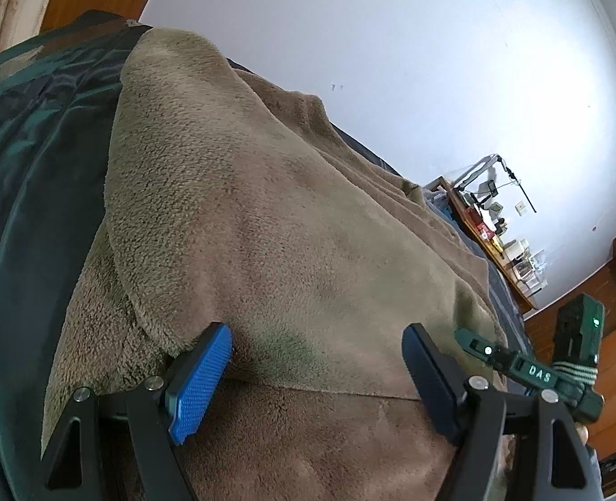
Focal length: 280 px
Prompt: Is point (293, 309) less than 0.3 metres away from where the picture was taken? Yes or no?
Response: Yes

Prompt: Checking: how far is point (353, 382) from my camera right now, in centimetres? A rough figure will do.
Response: Looks like 14 centimetres.

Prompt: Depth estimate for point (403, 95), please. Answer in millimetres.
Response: It's 1265 millimetres away.

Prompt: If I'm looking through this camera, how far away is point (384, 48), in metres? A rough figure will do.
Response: About 1.08 metres from the camera.

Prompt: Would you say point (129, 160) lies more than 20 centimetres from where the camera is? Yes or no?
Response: No

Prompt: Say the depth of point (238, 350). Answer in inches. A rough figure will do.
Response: Estimated at 4 inches.

